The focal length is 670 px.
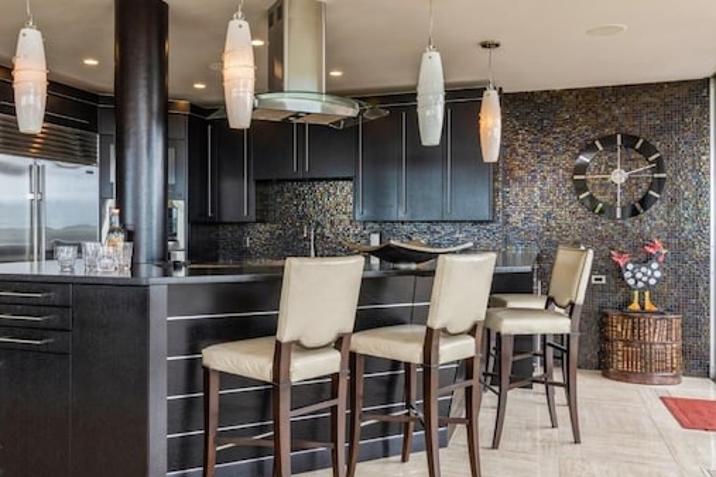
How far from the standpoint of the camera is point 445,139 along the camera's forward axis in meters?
5.89

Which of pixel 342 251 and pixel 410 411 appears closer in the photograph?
pixel 410 411

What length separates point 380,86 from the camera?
5926 mm

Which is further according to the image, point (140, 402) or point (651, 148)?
point (651, 148)

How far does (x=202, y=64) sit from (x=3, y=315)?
282 centimetres

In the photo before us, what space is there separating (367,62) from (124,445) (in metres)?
3.41

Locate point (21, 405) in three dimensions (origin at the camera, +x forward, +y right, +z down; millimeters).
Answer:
(2723, -1399, 697)

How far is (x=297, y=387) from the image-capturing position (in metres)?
3.17

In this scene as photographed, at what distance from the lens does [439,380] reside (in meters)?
3.64

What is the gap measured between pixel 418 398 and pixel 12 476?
76.6 inches

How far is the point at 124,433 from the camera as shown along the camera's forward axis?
8.45ft

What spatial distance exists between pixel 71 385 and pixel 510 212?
440cm

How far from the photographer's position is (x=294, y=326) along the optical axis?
2490 mm

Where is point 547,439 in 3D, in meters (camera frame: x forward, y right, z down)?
(3.88, 1.08, 1.15)

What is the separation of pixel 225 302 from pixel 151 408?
584 millimetres

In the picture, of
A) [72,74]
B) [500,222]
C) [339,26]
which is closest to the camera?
[339,26]

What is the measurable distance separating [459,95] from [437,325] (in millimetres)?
3473

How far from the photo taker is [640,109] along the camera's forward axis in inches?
230

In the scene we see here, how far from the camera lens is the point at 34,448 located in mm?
2693

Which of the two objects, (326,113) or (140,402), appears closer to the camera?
(140,402)

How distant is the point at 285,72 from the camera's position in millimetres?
3558

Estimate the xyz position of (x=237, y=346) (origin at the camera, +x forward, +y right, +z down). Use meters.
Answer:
(2.70, -0.49, 0.44)

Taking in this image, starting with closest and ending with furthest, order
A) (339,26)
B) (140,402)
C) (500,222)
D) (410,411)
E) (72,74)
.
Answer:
(140,402), (410,411), (339,26), (72,74), (500,222)
